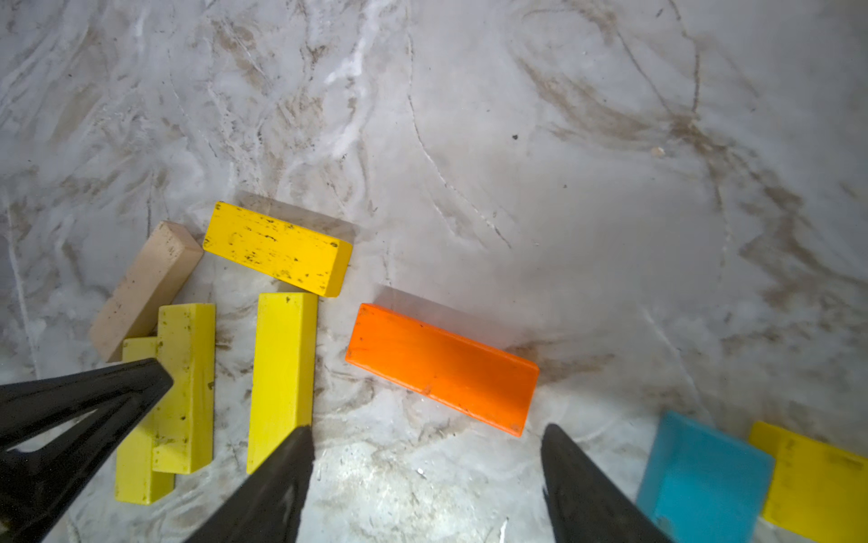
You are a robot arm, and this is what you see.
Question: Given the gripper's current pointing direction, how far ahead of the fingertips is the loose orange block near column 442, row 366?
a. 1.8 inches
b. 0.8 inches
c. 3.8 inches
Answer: a

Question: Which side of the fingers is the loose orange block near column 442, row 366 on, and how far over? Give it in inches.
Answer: Right: 0.2 inches

